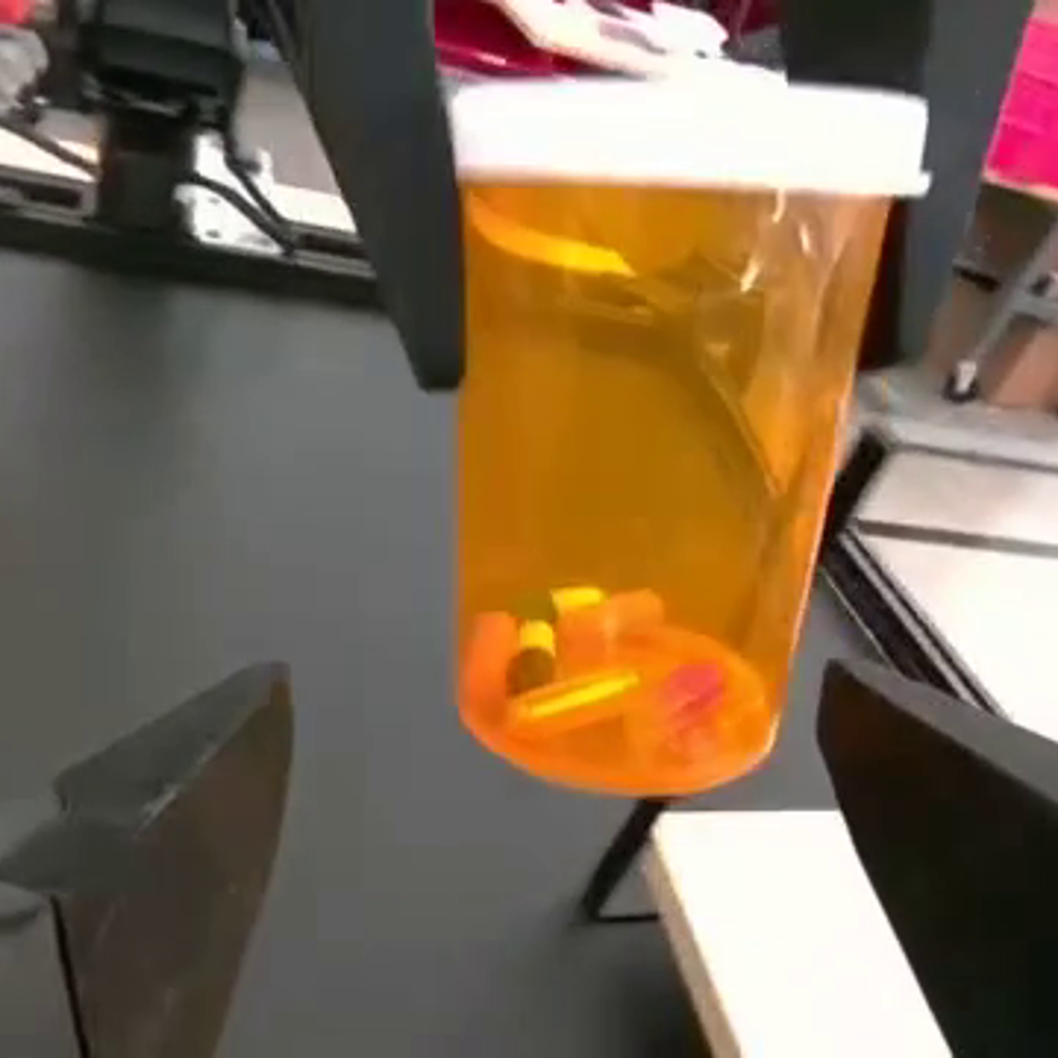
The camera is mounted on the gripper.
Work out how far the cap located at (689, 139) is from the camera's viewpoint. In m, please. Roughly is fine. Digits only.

0.07

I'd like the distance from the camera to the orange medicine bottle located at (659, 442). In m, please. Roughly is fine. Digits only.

0.08

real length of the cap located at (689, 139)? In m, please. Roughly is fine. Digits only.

0.04

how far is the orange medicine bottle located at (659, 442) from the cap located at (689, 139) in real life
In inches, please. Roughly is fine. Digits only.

1

